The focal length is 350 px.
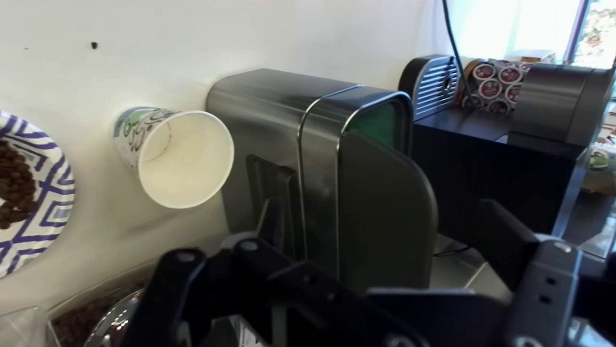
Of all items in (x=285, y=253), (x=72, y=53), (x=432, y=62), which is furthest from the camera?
(x=432, y=62)

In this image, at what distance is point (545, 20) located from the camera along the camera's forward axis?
1268 mm

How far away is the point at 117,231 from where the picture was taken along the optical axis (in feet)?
1.274

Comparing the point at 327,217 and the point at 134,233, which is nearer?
the point at 327,217

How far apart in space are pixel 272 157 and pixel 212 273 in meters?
0.251

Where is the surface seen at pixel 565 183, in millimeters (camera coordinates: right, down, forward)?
(414, 15, 574)

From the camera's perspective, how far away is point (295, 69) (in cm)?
50.0

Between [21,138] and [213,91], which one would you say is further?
[213,91]

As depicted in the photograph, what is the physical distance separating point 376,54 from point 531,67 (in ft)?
0.922

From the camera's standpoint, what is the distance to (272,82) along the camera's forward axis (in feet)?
1.276

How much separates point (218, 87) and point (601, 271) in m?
0.382

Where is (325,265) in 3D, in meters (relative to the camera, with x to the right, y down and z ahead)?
(0.015, 0.093, 0.363)

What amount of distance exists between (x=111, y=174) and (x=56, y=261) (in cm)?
10.0

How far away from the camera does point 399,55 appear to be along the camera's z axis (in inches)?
26.43

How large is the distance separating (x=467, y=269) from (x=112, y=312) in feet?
2.701

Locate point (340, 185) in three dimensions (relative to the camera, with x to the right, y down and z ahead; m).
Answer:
(0.026, 0.009, 0.304)

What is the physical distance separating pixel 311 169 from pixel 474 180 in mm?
474

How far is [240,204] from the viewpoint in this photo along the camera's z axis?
1.450 ft

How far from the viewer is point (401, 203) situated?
0.870 feet

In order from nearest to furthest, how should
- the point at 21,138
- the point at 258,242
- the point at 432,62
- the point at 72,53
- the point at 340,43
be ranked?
the point at 258,242 → the point at 21,138 → the point at 72,53 → the point at 340,43 → the point at 432,62

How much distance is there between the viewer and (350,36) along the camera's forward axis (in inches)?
22.08

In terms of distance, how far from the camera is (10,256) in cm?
29.8
